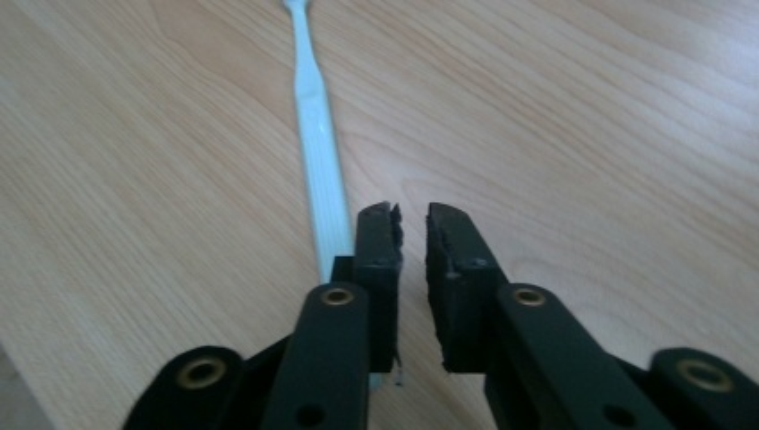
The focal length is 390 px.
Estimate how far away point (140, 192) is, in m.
0.143
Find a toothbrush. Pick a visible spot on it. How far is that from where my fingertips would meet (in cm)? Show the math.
Where the fingertips would meet: pixel (409, 237), depth: about 11.2 cm
Toothbrush: pixel (330, 219), depth: about 13.1 cm
Ahead = object depth - fingertip depth = 13.1 - 11.2 = 1.9 cm
Right of the fingertips: about -2.5 cm
Down from the fingertips: about -0.5 cm
Straight-line distance = sqrt(ahead^2 + right^2 + down^2) = sqrt(1.9^2 + (-2.5)^2 + (-0.5)^2) = 3.2 cm
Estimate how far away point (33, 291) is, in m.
0.131
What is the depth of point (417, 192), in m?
0.135
